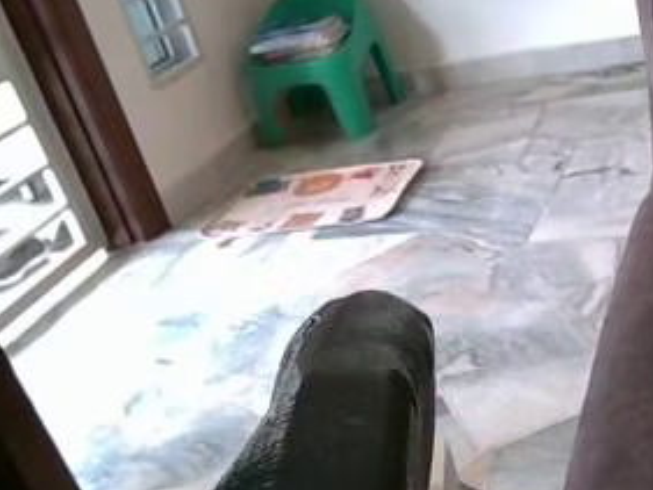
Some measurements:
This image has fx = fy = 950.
Measure the straight-line distance from the point at (314, 481) to the point at (600, 458). I need it in inches. Just the number.
16.7
Tell me the distance from the viewpoint to the point at (644, 479). I need it in inches. Just the number.
16.4
Compute the depth of the point at (354, 393) in camera coordinates. I need it in inches. Just the number.
3.0
Depth reading at the point at (600, 458)? I need it in inches. Just the number.
18.0
Say the depth of the point at (314, 481). I need it in inches. Just the number.
2.6
Estimate the real-world distance between the point at (354, 393) and the point at (644, 479). I need it in inches. Just the number.
15.1
